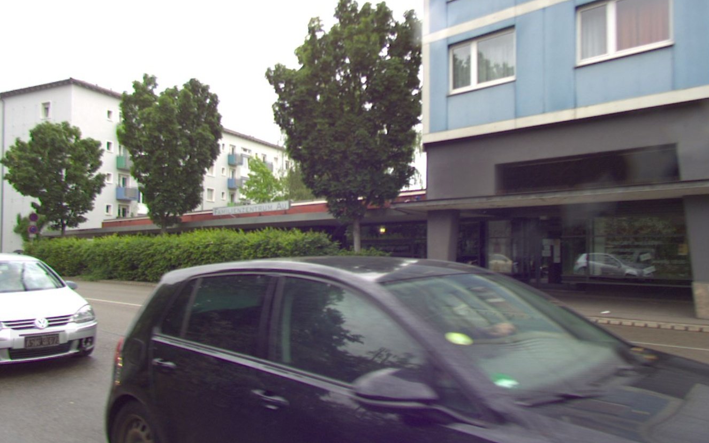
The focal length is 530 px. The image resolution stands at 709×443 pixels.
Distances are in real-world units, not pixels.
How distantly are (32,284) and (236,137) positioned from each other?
56.9m

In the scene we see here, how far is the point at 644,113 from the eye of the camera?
12.4 metres

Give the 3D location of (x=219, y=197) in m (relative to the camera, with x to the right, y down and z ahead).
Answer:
(-15.43, -2.59, 61.29)

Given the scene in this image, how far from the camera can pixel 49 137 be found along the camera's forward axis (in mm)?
35342

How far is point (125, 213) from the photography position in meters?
50.0

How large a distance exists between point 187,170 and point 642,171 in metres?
20.5

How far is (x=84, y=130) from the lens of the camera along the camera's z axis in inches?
1800

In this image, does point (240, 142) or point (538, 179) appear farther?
point (240, 142)

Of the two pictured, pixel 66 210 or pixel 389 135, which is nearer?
pixel 389 135

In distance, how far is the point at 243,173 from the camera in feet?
216

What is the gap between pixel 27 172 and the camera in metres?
34.2

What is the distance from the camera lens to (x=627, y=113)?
1263cm

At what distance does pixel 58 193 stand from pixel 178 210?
508 inches

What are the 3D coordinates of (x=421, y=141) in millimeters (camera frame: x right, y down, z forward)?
(2004, -2331, 16184)

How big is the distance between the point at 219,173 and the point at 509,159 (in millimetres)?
50874

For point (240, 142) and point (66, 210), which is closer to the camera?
point (66, 210)

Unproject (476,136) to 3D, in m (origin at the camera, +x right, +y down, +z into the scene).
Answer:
(3.44, -2.31, 15.19)

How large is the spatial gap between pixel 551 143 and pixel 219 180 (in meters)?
51.8

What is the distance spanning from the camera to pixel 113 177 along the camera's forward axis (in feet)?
158

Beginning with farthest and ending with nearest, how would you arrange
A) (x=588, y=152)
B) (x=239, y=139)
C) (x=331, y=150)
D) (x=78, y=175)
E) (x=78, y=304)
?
(x=239, y=139) → (x=78, y=175) → (x=331, y=150) → (x=588, y=152) → (x=78, y=304)

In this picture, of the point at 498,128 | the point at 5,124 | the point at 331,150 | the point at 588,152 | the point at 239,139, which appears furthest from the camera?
the point at 239,139

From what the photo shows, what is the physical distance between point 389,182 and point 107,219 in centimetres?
3656

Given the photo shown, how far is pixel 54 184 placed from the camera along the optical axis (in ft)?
116
